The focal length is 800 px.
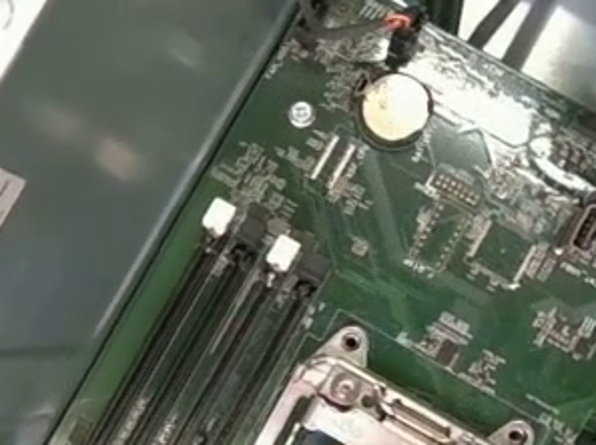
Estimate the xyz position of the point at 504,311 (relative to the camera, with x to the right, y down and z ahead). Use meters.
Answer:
(0.061, 0.026, 0.232)

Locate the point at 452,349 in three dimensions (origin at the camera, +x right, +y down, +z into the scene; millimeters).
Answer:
(45, 37, 231)

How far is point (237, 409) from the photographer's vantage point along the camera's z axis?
22.8 centimetres

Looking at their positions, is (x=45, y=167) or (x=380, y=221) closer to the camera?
(x=45, y=167)

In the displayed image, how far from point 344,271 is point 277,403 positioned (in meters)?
0.043

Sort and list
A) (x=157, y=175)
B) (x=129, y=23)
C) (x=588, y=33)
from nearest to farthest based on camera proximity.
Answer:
(x=129, y=23), (x=157, y=175), (x=588, y=33)

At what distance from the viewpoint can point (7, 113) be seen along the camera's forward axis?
0.117 m

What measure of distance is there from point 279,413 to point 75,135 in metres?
0.116

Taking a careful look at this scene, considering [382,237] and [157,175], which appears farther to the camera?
[382,237]

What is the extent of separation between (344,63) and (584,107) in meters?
0.073

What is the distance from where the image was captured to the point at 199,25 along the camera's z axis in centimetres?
17.3

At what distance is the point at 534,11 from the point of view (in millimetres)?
259

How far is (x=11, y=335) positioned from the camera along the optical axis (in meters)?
0.166

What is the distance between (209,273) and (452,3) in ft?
0.376

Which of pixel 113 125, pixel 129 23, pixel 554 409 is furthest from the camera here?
pixel 554 409

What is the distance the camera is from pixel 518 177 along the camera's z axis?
0.238 m

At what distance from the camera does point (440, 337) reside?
0.760ft

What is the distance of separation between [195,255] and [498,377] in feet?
0.313

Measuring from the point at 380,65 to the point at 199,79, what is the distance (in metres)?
0.068

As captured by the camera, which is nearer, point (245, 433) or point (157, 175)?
point (157, 175)

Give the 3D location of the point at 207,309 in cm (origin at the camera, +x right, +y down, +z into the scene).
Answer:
(-2.6, 2.5, 23.0)

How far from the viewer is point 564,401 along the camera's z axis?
228 millimetres

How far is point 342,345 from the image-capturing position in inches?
9.15
